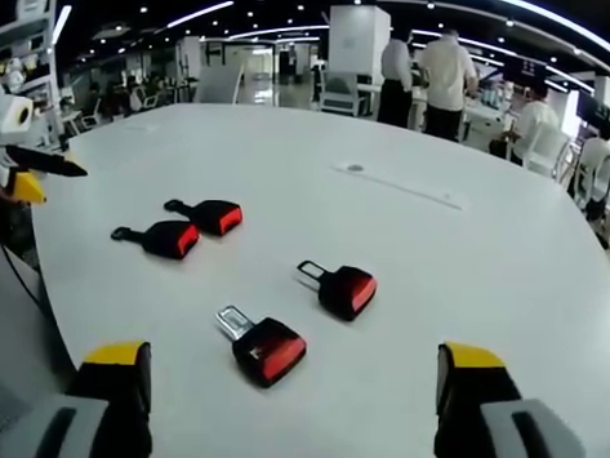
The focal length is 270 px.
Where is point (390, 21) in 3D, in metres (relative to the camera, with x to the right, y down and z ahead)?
(2.025, -4.621, 4.576)

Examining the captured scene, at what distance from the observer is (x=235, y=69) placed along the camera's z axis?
151.1 centimetres

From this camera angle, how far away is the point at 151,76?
5074 millimetres

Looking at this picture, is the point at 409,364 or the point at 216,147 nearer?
the point at 409,364

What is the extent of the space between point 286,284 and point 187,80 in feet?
21.13

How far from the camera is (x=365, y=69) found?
4751 mm

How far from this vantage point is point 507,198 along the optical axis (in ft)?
1.82

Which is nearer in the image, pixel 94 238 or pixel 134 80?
pixel 94 238

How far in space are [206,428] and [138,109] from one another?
620.6cm

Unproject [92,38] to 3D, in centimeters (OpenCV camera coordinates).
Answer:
(-496.8, -463.0, 372.8)

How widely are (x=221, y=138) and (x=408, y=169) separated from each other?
1.873 feet

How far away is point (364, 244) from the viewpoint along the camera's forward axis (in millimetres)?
373

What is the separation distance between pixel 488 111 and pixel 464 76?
736 mm

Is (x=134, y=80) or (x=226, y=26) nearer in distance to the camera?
(x=134, y=80)

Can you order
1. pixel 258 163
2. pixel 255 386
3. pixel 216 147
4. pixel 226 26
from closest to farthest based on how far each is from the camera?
pixel 255 386 < pixel 258 163 < pixel 216 147 < pixel 226 26

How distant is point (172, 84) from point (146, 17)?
207.2 cm

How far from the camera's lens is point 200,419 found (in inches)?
6.55

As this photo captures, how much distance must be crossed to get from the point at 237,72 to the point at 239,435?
1.80 meters

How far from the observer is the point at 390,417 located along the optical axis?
0.582 feet

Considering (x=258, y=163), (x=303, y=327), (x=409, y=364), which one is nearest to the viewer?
(x=409, y=364)

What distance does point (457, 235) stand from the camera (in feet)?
1.32

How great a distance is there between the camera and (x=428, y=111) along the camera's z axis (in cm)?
243.3

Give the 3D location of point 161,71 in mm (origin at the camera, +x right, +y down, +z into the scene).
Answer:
(-3482, -3947, 5253)
